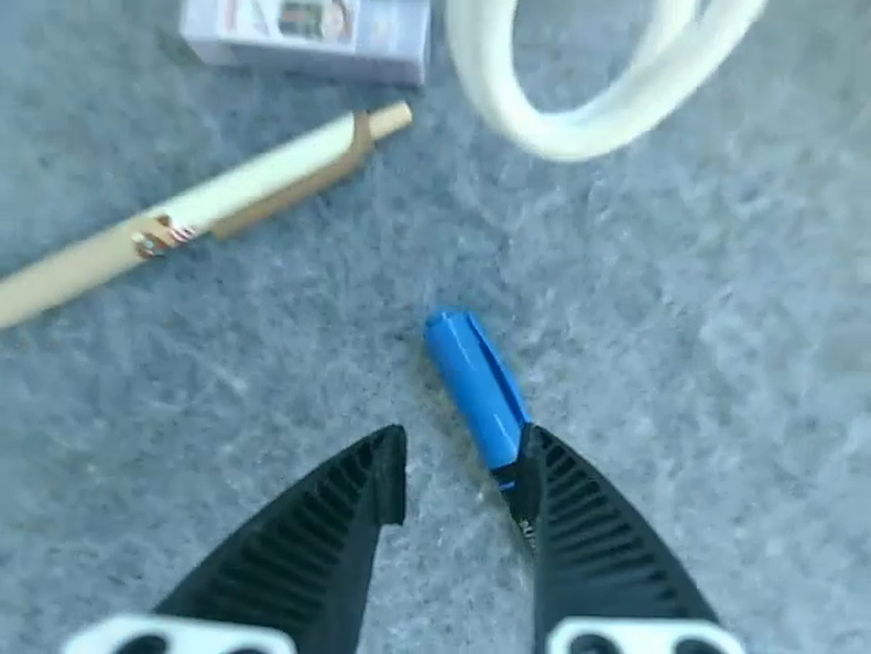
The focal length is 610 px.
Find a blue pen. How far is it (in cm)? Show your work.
Position in the image: (482, 387)
Endpoints: (474, 436), (525, 410)
Size in the image = √((525 - 474)² + (436 - 410)²) = 57 px
Actual size ≈ 1.4 cm
Depth = focal length · actual size / size in the image = 610 · 1.4 / 57 = 15.0 cm
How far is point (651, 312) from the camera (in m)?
0.163
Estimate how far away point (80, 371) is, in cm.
15.6
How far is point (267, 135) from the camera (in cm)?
16.2
